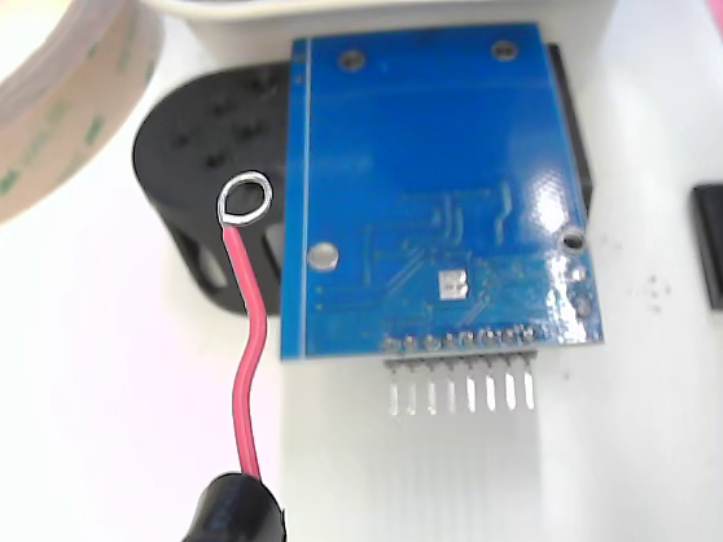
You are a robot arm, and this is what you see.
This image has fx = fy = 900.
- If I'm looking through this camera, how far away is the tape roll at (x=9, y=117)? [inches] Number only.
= 13.5
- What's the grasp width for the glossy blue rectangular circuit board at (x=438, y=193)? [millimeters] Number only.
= 87
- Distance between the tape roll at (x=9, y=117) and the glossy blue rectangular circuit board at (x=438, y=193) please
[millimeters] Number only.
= 195
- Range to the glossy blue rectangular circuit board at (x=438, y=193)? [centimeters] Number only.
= 25.8
